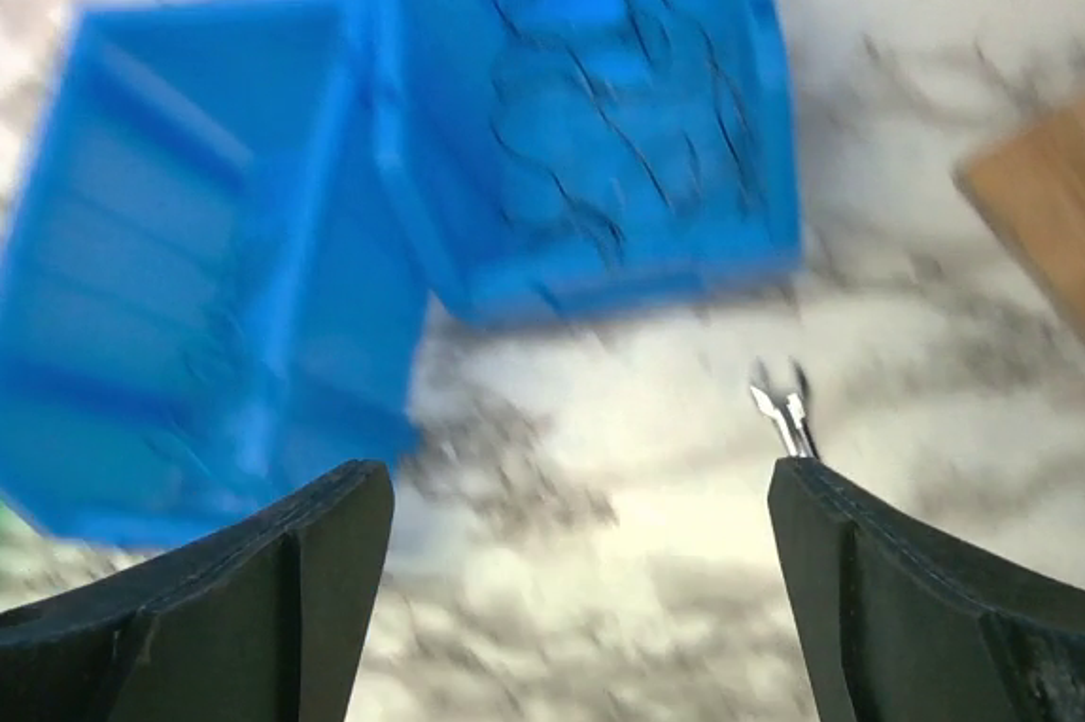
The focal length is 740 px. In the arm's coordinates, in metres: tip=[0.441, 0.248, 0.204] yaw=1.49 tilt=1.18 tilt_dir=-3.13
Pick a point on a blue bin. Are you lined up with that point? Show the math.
Blue bin: at (586, 120)
Where the gripper would land, going straight down: (691, 545)
Offset right in the image ≈ -0.045 m
Offset up in the image ≈ 0.215 m
Image right, in the arm's axes = (cos(yaw), sin(yaw)) = (cos(1.49), sin(1.49)) = (0.081, 0.997)
Image up, in the arm's axes = (-sin(yaw), cos(yaw)) = (-0.997, 0.081)
Move = offset right × image right + offset up × image up = -0.045 × (0.081, 0.997) + 0.215 × (-0.997, 0.081) = (-0.218, -0.027) m
Goal = tip + move = (0.441, 0.248) + (-0.218, -0.027) = (0.223, 0.221) m
Distance to move = √((-0.218)² + (-0.027)²) = 0.220 m
Lined up (within 0.02 m)? 0.220 ≥ 0.02, so no
